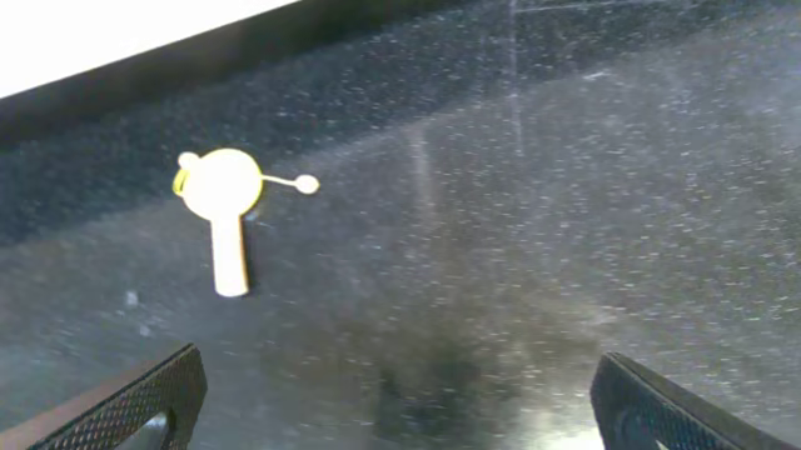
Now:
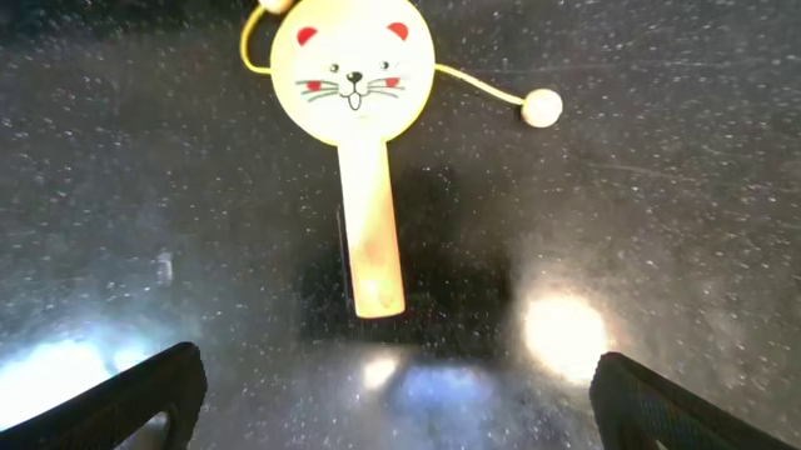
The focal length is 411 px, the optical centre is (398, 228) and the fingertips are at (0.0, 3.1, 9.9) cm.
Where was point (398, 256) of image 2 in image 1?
[245, 264]
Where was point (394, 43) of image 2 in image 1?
[236, 170]
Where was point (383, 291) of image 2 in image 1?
[236, 282]
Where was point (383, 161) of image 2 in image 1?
[238, 224]
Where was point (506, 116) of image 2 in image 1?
[294, 192]
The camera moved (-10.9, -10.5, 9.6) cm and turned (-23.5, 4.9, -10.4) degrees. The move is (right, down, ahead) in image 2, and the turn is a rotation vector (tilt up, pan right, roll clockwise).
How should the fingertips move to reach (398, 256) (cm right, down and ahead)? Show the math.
Same point in image 1: (245, 264)
Lens distortion: small
With the camera's turn undone = (245, 264) rotated by (23.5, -4.9, 10.4) degrees = (203, 53)
Shift in y = 53 - 256 = -203 px
Pixels from centre = 53 - 228 = -175 px
Depth = (focal length * move down - pixels from centre * move ahead) / shift = (411 * (-10.5) - (-175) * 9.6) / (-203) = (-4315.5 - (-1680)) / (-203) = -2635.5 / (-203) = 13.0 cm
Right of the camera = (x - centre x) * depth / focal length = (398 - 398) * 13.0 / 411 = 0.0 cm
Down from the camera = (y - centre y) * depth / focal length = (256 - 228) * 13.0 / 411 = 0.9 cm
From the fingertips = (right, down, depth) - fingertips = (0.0, 0.9, 13.0) - (0.0, 3.1, 9.9) = (0.0, -2.2, 3.1) cm
Is that point where the fingertips would close? no
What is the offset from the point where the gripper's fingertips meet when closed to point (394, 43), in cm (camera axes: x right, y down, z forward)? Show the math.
Same point in image 1: (236, 170)
Lens distortion: small
With the camera's turn undone = (236, 170) rotated by (23.5, -4.9, 10.4) degrees = (193, -72)
Shift in x = 193 - 394 = -201 px
Pixels from centre = 193 - 398 = -205 px
Depth = (focal length * move right - pixels from centre * move ahead) / shift = (411 * (-10.9) - (-205) * 9.6) / (-201) = (-4479.9 - (-1968)) / (-201) = -2511.9 / (-201) = 12.5 cm
Right of the camera = (x - centre x) * depth / focal length = (394 - 398) * 12.5 / 411 = -0.1 cm
Down from the camera = (y - centre y) * depth / focal length = (43 - 228) * 12.5 / 411 = -5.6 cm
From the fingertips = (right, down, depth) - fingertips = (-0.1, -5.6, 12.5) - (0.0, 3.1, 9.9) = (-0.1, -8.7, 2.6) cm
Is that point where the fingertips would close? no
